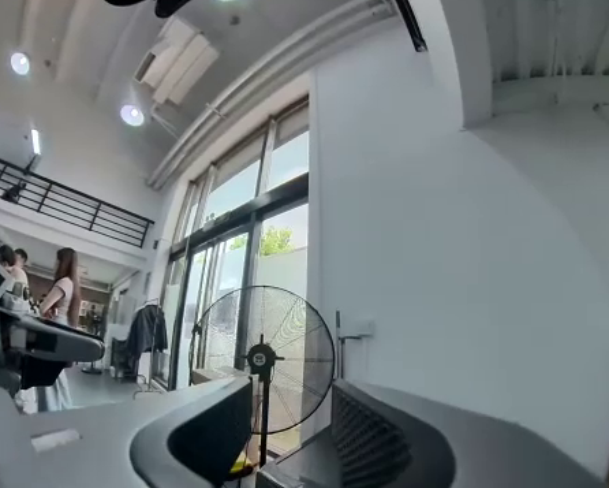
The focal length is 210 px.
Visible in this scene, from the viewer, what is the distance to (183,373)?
2.20 metres

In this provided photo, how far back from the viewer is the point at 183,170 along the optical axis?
3881 mm

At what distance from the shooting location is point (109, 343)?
281.6 centimetres

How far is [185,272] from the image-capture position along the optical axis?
9.315ft

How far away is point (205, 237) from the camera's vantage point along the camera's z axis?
9.121ft

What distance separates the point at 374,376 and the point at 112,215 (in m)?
5.30

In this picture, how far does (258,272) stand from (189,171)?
10.338 ft

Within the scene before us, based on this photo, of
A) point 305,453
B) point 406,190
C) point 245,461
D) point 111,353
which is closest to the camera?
point 305,453

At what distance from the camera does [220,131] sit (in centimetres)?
330.1

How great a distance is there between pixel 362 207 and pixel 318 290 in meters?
0.58

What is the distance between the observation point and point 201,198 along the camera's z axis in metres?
3.37

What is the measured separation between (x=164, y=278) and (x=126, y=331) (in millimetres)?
1293

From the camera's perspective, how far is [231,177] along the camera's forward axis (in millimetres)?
3202

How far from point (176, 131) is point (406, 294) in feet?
15.31

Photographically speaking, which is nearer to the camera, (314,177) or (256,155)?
(314,177)

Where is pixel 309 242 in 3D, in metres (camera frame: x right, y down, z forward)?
(0.032, -0.011, 1.406)

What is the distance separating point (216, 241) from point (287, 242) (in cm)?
123.7

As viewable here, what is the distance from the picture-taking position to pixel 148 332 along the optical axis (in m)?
2.28

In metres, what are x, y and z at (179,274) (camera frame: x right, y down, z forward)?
(-2.062, 0.444, 3.046)

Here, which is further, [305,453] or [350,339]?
[350,339]

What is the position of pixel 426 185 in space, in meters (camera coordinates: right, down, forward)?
(0.685, -0.347, 1.092)

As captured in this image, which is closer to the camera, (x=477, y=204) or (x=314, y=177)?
(x=477, y=204)

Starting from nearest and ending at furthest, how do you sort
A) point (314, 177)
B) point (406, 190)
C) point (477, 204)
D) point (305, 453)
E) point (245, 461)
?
1. point (305, 453)
2. point (245, 461)
3. point (477, 204)
4. point (406, 190)
5. point (314, 177)
